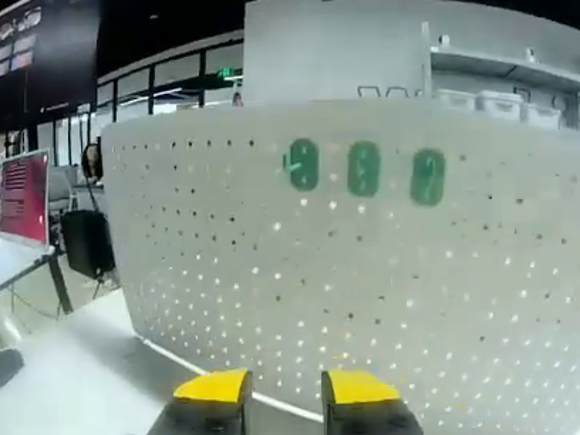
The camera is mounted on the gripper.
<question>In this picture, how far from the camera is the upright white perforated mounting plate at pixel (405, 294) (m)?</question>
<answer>0.24 m</answer>
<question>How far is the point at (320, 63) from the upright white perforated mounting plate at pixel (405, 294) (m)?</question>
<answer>2.75 m</answer>
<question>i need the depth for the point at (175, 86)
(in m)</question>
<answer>3.97 m</answer>
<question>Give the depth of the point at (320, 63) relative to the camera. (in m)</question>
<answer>2.53 m</answer>
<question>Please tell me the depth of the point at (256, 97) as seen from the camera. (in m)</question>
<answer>2.74 m</answer>
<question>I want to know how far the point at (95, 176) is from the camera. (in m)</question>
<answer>2.69 m</answer>
